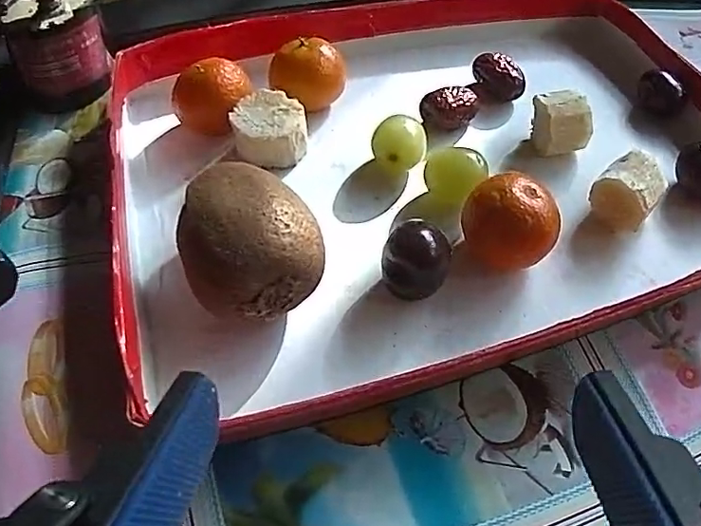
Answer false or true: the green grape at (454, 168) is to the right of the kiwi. True.
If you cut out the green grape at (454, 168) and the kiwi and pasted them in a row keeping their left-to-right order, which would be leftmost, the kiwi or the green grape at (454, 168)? The kiwi.
